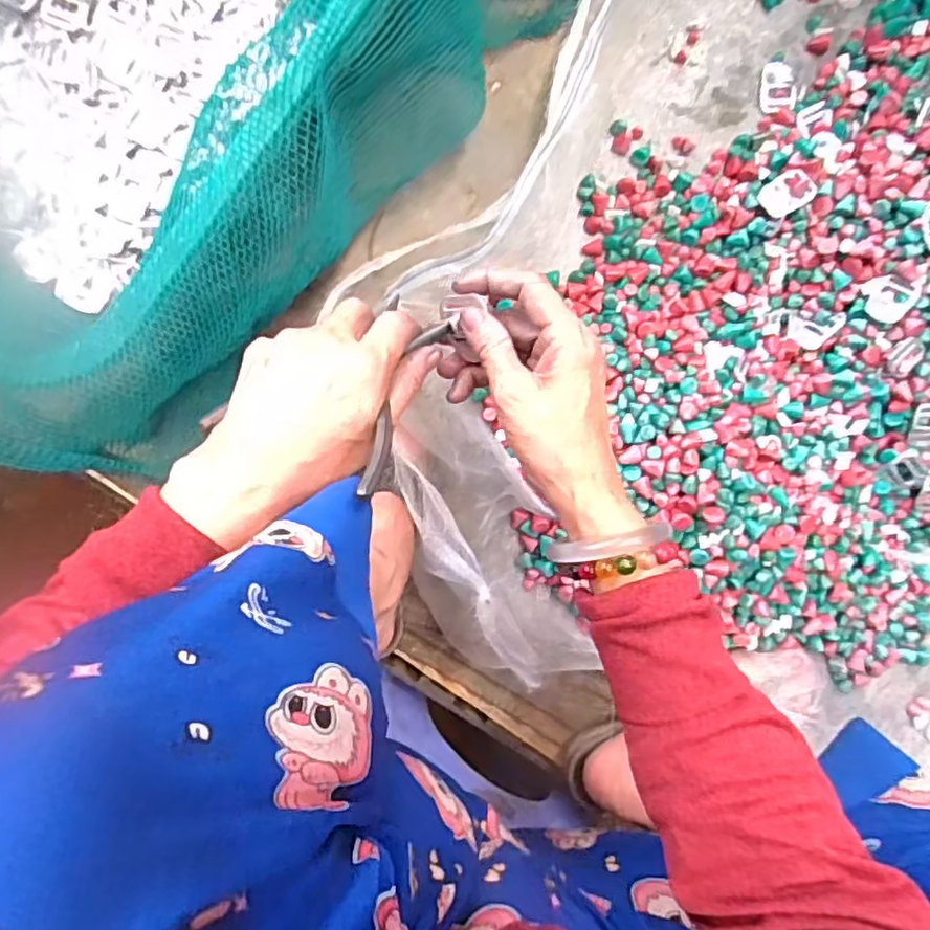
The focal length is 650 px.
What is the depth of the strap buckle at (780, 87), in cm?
54.4
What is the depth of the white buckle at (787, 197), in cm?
52.3
